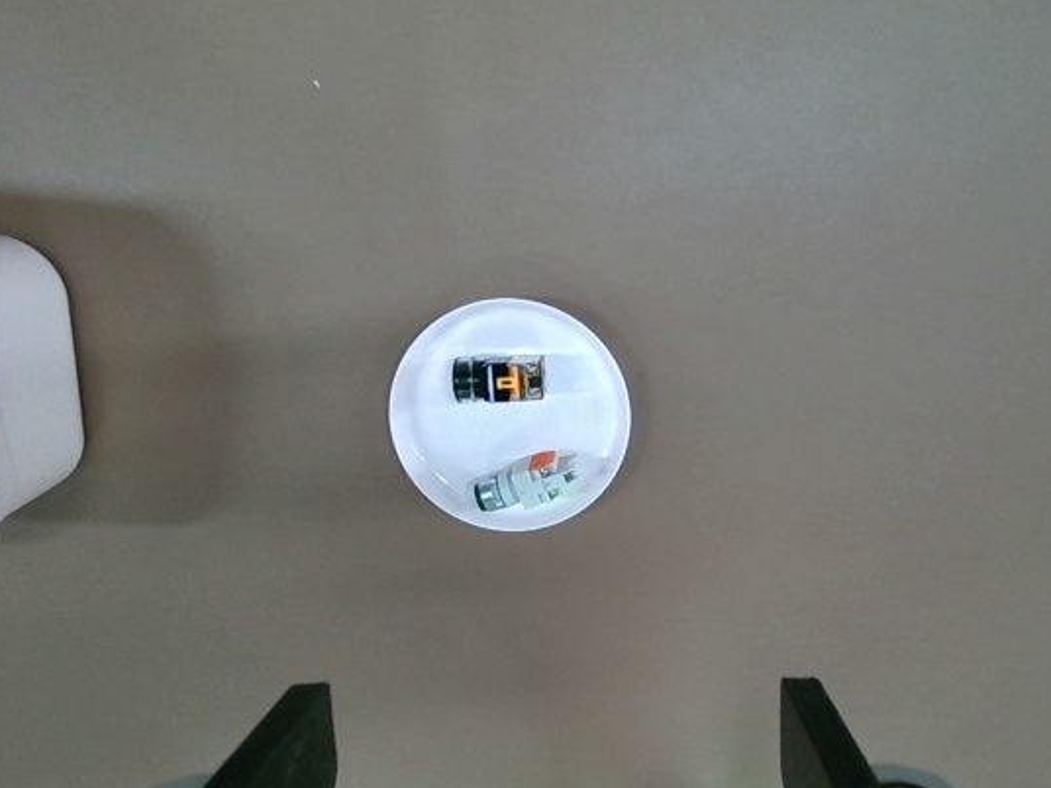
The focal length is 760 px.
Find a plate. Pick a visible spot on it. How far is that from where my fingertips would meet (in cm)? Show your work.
Where the fingertips would meet: pixel (556, 694), depth ≈ 16.4 cm
Plate: pixel (451, 443), depth ≈ 60.2 cm
Forward = object depth - fingertip depth = 60.2 - 16.4 = 43.8 cm
Right of the fingertips ≈ -11.2 cm
Down from the fingertips ≈ -4.0 cm
Total distance = √(forward² + right² + down²) = √(43.8² + (-11.2)² + (-4.0)²) = 45.4 cm
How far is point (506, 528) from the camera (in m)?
0.603
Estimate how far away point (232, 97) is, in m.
0.539
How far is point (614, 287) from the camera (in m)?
0.574
